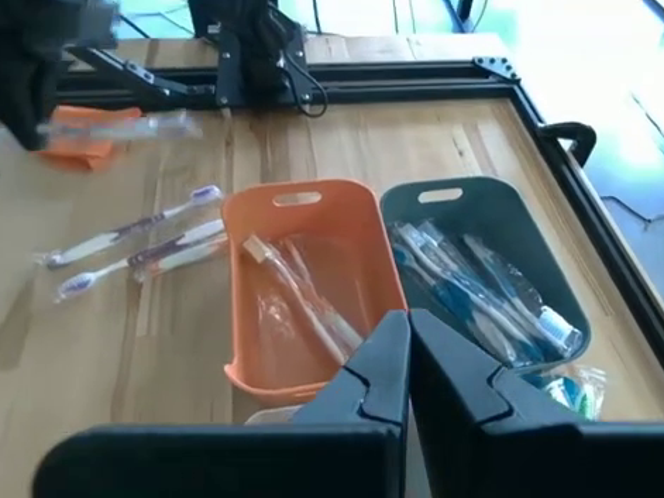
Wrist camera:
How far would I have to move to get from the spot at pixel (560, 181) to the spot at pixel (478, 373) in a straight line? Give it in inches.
23
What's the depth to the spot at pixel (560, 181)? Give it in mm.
564
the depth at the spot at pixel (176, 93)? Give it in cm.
62
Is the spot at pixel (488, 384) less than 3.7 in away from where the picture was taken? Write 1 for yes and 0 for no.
1
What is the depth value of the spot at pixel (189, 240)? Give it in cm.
49
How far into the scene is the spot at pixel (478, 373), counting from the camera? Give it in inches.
3
